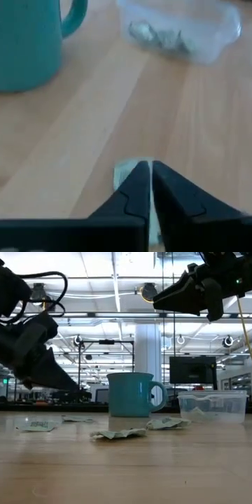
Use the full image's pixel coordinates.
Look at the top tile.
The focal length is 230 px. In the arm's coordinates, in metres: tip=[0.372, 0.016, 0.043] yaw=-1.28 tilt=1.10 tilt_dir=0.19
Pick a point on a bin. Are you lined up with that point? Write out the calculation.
Bin: pixel (181, 29)
Going straight down, the gripper lands at: (129, 211)
Error right in the picture: about 0.055 m
Error up in the picture: about 0.201 m
Picture right, in the arm's axes = (cos(yaw), sin(yaw)) = (cos(-1.28), sin(-1.28)) = (0.287, -0.958)
Picture up, in the arm's axes = (-sin(yaw), cos(yaw)) = (0.958, 0.287)
Move = error right * picture right + error up * picture up = 0.055 * (0.287, -0.958) + 0.201 * (0.958, 0.287) = (0.208, 0.005) m
Target = tip + move = (0.372, 0.016) + (0.208, 0.005) = (0.580, 0.021) m
Length of the move = sqrt(0.208^2 + 0.005^2) = 0.208 m
Lined up (within 0.02 m)? 0.208 >= 0.02, so no
